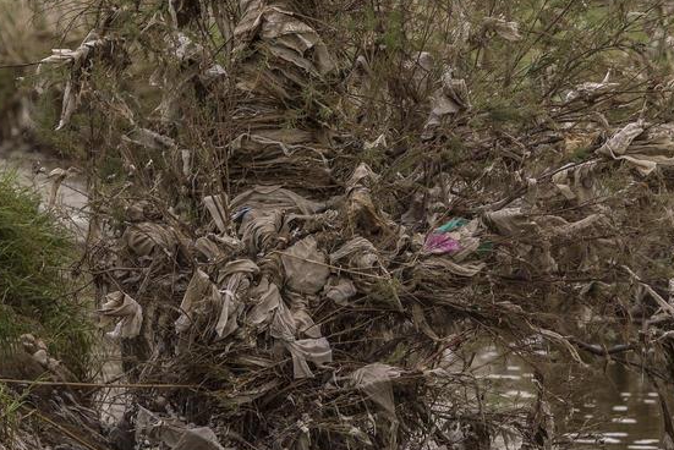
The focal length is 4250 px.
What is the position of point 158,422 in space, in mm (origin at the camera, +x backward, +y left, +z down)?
(-16566, 695, 769)

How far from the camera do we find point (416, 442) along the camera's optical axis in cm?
1758

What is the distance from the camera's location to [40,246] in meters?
18.3

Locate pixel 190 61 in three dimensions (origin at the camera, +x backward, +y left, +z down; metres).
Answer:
(-16.74, 0.58, -0.64)

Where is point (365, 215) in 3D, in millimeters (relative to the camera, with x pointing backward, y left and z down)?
(-16206, -107, -35)

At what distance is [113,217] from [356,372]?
170 cm

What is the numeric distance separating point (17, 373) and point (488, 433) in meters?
1.99

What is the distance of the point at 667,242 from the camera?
56.9ft

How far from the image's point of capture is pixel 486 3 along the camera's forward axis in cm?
1780

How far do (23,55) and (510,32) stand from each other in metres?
28.5

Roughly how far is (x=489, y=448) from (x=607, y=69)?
1679 mm

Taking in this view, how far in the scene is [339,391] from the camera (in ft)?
53.3

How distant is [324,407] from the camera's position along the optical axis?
16.3 m

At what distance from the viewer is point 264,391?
16.2 metres

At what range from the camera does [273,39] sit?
54.9ft

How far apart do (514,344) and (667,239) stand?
31.0 inches

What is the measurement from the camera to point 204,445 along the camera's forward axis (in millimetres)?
16312

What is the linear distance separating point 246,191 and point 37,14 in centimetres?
265
